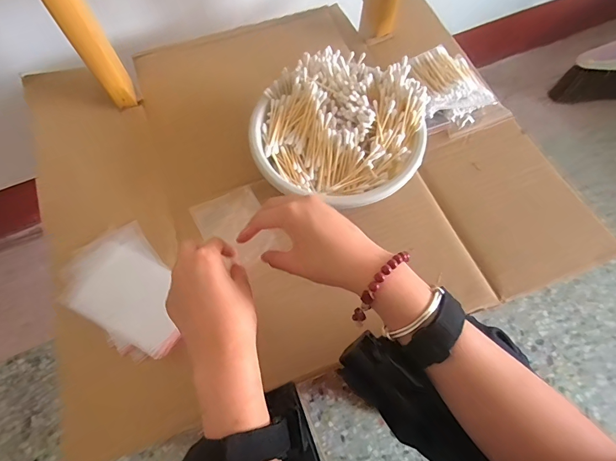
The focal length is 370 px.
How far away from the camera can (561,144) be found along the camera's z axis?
107.8cm

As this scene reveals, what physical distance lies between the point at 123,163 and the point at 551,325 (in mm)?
892

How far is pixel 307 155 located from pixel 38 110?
36.8 cm

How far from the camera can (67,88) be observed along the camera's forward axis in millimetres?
514

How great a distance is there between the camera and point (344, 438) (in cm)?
73.9

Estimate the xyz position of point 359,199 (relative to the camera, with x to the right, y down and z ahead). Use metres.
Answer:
(0.055, -0.033, 0.396)

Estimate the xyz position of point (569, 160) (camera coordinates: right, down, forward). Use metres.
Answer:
(0.745, -0.199, 1.065)

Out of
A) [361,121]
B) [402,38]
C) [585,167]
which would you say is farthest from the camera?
[585,167]

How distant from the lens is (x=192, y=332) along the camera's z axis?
0.293 meters

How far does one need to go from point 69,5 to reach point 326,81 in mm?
276

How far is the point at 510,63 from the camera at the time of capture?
3.526 feet

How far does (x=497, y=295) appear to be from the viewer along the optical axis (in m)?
0.396

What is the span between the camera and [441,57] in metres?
0.475

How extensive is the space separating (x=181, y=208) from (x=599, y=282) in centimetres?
91.7

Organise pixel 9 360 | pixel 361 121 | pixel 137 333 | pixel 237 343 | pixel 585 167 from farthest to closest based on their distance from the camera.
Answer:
pixel 585 167, pixel 9 360, pixel 361 121, pixel 137 333, pixel 237 343

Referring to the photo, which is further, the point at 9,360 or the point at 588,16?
the point at 588,16

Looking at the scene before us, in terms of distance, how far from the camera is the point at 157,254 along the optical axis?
43.1cm

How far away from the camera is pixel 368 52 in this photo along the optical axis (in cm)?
56.5

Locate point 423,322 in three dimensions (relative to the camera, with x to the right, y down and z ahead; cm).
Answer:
(8.8, 7.0, 28.4)

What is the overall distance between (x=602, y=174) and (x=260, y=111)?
3.432 feet

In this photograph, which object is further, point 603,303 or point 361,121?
point 603,303

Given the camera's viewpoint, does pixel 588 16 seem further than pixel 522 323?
Yes

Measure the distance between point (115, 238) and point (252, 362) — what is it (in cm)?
25.1
